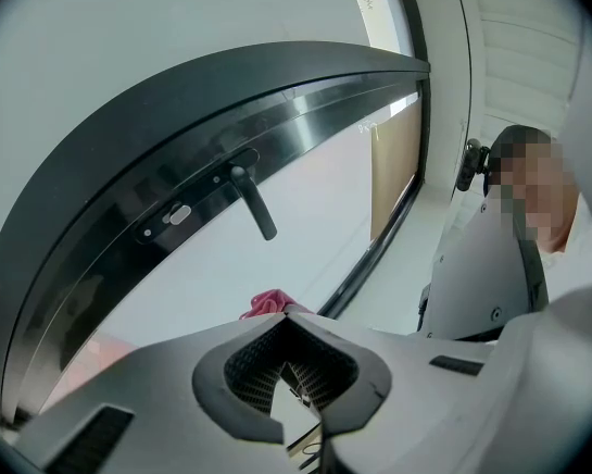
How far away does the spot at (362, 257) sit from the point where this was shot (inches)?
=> ~31.5 in
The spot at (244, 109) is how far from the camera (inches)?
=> ~6.2 in
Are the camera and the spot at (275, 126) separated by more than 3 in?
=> yes
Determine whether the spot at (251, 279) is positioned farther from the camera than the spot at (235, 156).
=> yes
